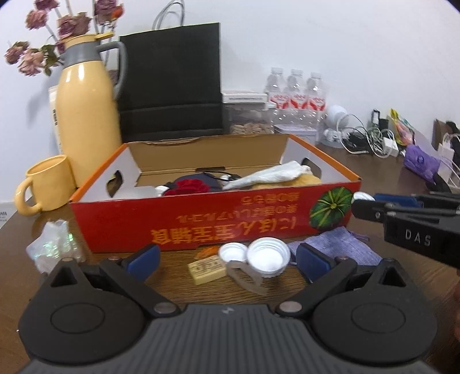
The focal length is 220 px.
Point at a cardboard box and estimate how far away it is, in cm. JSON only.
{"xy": [128, 220], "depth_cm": 19.3}
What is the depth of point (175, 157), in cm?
40.2
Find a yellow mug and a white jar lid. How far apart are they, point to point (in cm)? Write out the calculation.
Yellow mug: pixel (50, 178), depth ≈ 27.4 cm
White jar lid: pixel (230, 251), depth ≈ 21.0 cm
Difference across the image ≈ 31.9 cm
Depth difference = 27.4 - 21.0 = 6.4 cm
Straight-line distance = sqrt(difference across the image^2 + depth difference^2) = sqrt(31.9^2 + 6.4^2) = 32.5 cm
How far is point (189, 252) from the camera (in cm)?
22.1
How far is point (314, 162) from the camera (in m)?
0.32
